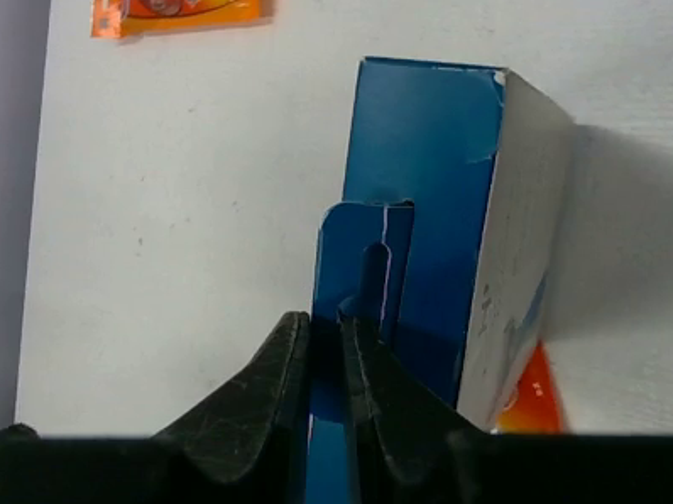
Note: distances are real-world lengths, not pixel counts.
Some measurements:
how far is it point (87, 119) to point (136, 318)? 19.1 centimetres
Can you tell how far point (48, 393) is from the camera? 62.5 centimetres
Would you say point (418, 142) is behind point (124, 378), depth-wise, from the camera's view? No
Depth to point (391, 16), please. 38.7 centimetres
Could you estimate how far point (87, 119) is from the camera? 59.1 centimetres
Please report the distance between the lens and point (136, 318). 53.9 centimetres
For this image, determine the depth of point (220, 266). 47.6 centimetres
